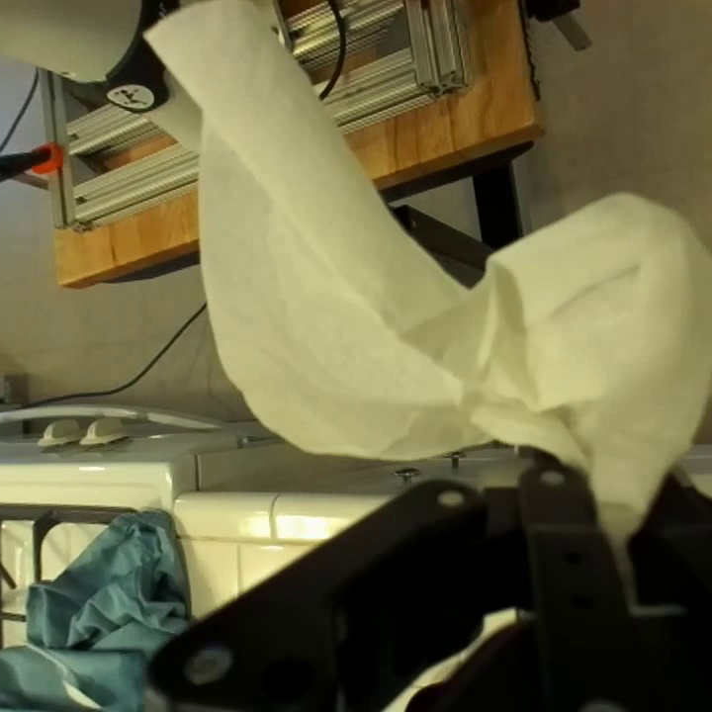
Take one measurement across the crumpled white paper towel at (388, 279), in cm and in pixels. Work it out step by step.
Actual span ~ 11.5 cm
Edges: (197, 183), (694, 435)
Span in the image = sqrt((694 - 197)**2 + (435 - 183)**2) = 557 px
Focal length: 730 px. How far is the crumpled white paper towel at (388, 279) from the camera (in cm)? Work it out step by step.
Depth = focal length * actual span / span in the image = 730 * 11.5 / 557 = 15.1 cm
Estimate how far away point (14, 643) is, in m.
0.847
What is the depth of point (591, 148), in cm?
150.9
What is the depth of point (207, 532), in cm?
70.2
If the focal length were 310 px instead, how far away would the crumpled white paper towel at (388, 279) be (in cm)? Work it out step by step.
Depth = focal length * actual span / span in the image = 310 * 11.5 / 557 = 6.4 cm
